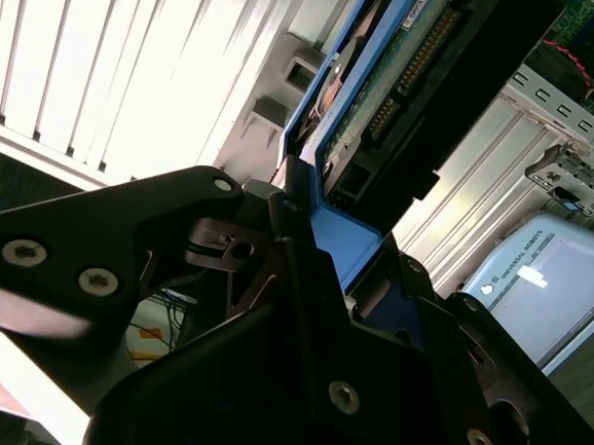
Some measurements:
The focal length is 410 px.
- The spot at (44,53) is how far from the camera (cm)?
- roughly 43.7 centimeters
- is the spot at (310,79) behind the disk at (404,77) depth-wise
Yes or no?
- yes
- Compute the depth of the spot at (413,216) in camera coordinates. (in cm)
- roughly 53.1 centimeters
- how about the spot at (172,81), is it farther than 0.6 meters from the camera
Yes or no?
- no
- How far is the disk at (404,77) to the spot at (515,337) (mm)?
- roughly 601 millimeters
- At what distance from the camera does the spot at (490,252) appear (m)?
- roughly 0.559 meters
